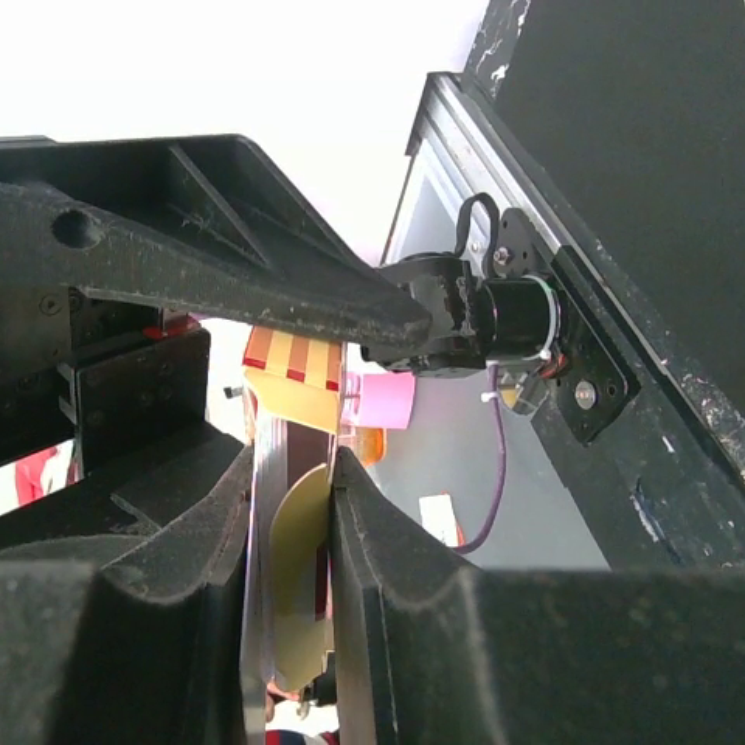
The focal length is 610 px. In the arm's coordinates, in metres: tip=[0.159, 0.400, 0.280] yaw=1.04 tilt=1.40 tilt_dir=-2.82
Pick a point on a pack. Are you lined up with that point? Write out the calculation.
Pack: pixel (301, 559)
Spot straight below the gripper: right of the image
Gap right in the image ≈ 0.039 m (measured in the arm's xy plane; from this camera angle, the point appears left of the landing spot)
Gap up in the image ≈ -0.006 m
Image right, in the arm's axes = (cos(yaw), sin(yaw)) = (cos(1.04), sin(1.04)) = (0.506, 0.862)
Image up, in the arm's axes = (-sin(yaw), cos(yaw)) = (-0.862, 0.506)
Move = gap right × image right + gap up × image up = 0.039 × (0.506, 0.862) + (-0.006) × (-0.862, 0.506) = (0.025, 0.031) m
Target = tip + move = (0.159, 0.400) + (0.025, 0.031) = (0.184, 0.431) m
Length of the move = √(0.025² + 0.031²) = 0.040 m
Lined up (within 0.02 m)? 0.040 ≥ 0.02, so no
